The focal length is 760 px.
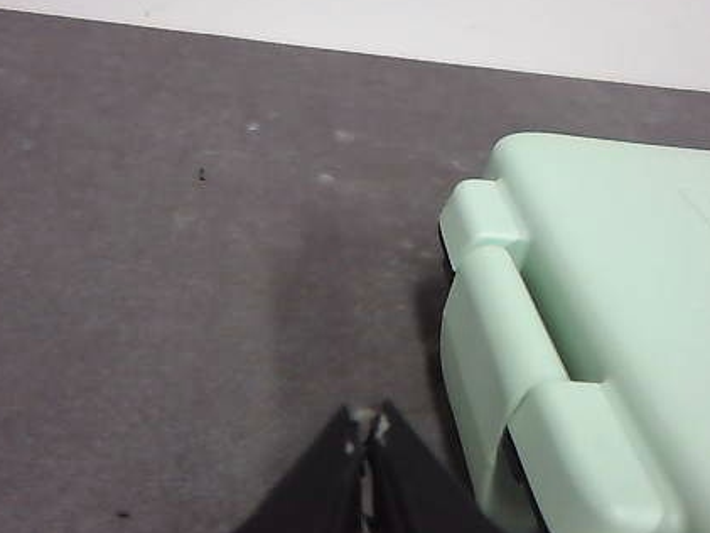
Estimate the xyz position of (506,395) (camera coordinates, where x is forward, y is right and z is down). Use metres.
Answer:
(0.227, 0.045, 0.038)

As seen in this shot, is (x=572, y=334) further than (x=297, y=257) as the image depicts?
No

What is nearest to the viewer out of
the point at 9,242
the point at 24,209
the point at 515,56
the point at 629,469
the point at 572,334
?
the point at 629,469

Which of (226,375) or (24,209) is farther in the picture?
(24,209)

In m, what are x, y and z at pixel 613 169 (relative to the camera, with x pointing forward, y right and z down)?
(0.324, 0.110, -0.041)

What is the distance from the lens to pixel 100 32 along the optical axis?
65.4 cm

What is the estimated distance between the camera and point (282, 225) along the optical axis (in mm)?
423

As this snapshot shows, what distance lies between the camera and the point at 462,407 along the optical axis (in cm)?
28.2

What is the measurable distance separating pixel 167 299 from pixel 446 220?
5.23 inches

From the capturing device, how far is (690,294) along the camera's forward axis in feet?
0.807

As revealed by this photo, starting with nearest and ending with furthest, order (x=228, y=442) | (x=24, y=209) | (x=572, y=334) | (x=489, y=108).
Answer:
(x=572, y=334)
(x=228, y=442)
(x=24, y=209)
(x=489, y=108)

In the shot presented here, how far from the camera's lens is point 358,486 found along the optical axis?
0.103 m

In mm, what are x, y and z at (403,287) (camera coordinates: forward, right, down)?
(388, 25, 11)

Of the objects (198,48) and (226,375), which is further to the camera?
(198,48)

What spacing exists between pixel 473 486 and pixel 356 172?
0.260m

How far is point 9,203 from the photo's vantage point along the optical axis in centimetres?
40.1

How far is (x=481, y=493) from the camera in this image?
248mm

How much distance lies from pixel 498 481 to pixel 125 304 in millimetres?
189

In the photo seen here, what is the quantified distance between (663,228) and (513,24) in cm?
47.6

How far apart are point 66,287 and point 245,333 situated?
0.084m

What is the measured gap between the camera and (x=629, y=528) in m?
0.178

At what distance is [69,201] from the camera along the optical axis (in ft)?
1.349

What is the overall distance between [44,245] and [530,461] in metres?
0.266
